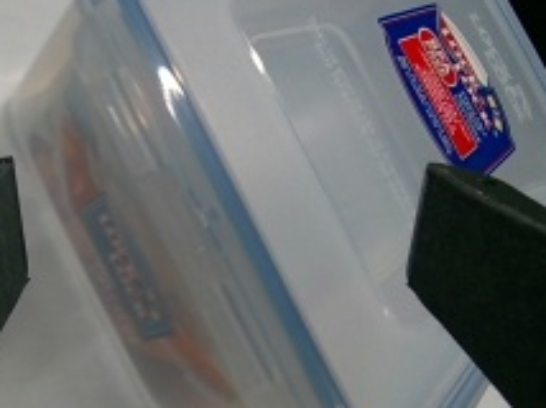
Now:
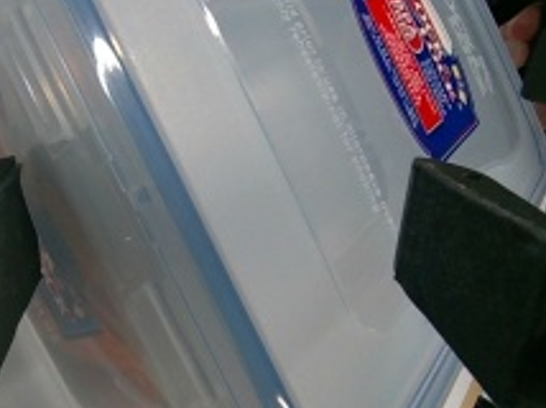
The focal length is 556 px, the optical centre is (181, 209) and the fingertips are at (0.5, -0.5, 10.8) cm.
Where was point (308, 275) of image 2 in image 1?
[354, 284]
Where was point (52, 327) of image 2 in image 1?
[131, 330]
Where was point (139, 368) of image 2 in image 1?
[208, 362]
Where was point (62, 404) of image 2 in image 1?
[138, 401]
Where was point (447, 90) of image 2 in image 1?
[482, 119]
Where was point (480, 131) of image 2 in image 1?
[517, 155]
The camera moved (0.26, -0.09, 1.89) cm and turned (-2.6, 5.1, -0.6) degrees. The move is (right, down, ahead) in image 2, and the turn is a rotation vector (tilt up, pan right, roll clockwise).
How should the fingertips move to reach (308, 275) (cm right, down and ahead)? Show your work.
Match in image 1: (354, 284)
Lens distortion: small, but there's too little parallax to triangulate reliably
Estimated depth ≈ 10.1 cm
Right of the camera = (x - centre x) * depth / focal length = (308 - 181) * 10.1 / 556 = 2.3 cm
Down from the camera = (y - centre y) * depth / focal length = (275 - 209) * 10.1 / 556 = 1.2 cm
From the fingertips = (right, down, depth) - fingertips = (2.3, 1.2, 10.1) - (0.5, -0.5, 10.8) = (1.8, 1.7, -0.7) cm
Between the fingers? maybe
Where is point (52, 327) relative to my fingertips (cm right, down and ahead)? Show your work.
Match in image 1: (131, 330)
Lens distortion: small
Corrected for the turn = (131, 330) rotated by (2.6, -5.1, 0.6) degrees = (80, 304)
Disparity in x = 80 - 52 = 28 px
Pixels from centre = 80 - 181 = -101 px
Depth = (focal length * move right - pixels from centre * move ahead) / disparity = (556 * 0.26 - (-101) * 1.89) / 28 = (144.56 - (-190.89)) / 28 = 335.45 / 28 = 12.0 cm
Right of the camera = (x - centre x) * depth / focal length = (52 - 181) * 12.0 / 556 = -2.8 cm
Down from the camera = (y - centre y) * depth / focal length = (327 - 209) * 12.0 / 556 = 2.5 cm
From the fingertips = (right, down, depth) - fingertips = (-2.8, 2.5, 12.0) - (0.5, -0.5, 10.8) = (-3.3, 3.0, 1.2) cm
Between the fingers? no
